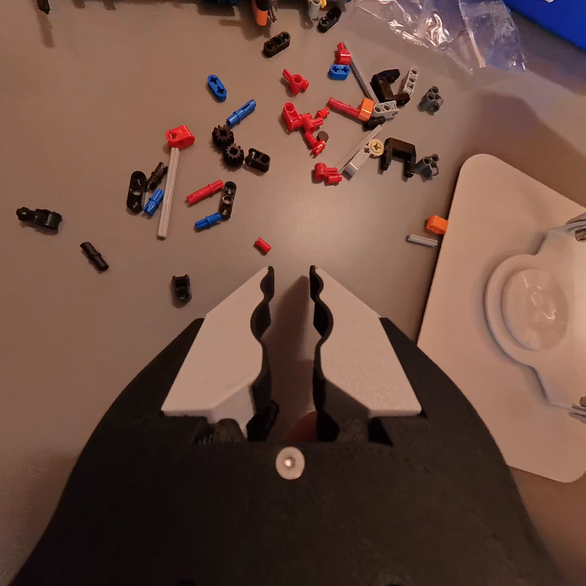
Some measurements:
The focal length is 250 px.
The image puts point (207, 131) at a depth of 0.157 m.
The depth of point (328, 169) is 0.165 m.
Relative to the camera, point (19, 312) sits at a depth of 0.124 m.
